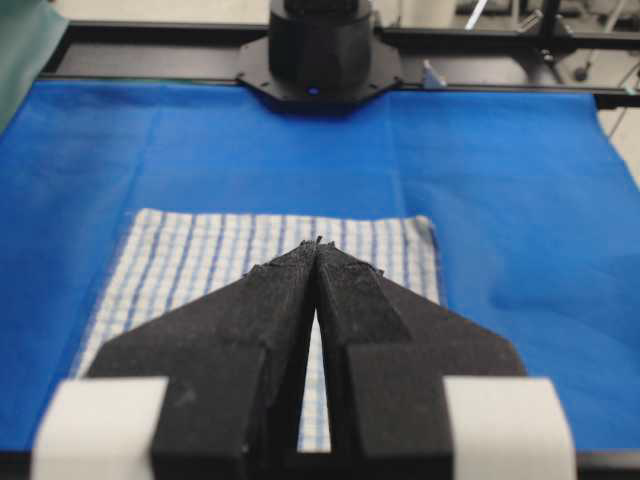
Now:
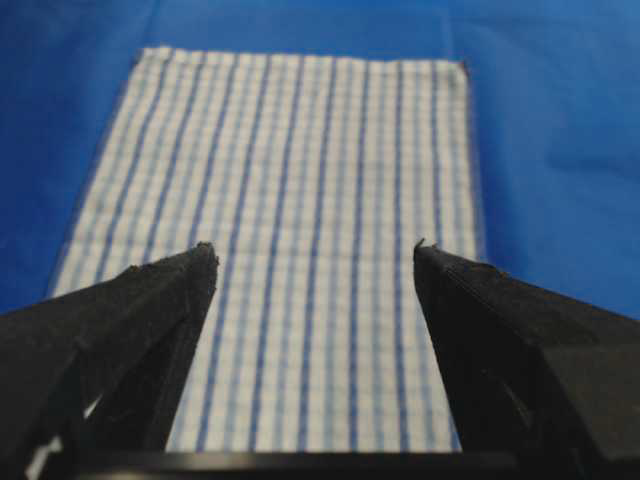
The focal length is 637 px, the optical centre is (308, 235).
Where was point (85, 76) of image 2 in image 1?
[69, 236]
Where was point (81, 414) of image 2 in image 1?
on the gripper
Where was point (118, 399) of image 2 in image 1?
on the gripper
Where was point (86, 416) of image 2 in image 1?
on the gripper
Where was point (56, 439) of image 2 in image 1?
on the gripper
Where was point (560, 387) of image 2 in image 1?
on the gripper
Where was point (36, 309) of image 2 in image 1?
on the gripper
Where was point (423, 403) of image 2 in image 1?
out of view
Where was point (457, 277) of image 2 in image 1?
on the gripper
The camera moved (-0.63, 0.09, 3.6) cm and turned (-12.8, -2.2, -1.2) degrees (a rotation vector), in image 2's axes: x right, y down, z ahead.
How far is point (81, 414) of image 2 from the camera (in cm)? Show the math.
Match in image 1: it moves with the camera, so can't triangulate
Depth by eye ≈ 9.2 cm
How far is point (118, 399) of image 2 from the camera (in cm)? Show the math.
Match in image 1: it moves with the camera, so can't triangulate
Depth by eye ≈ 13.0 cm
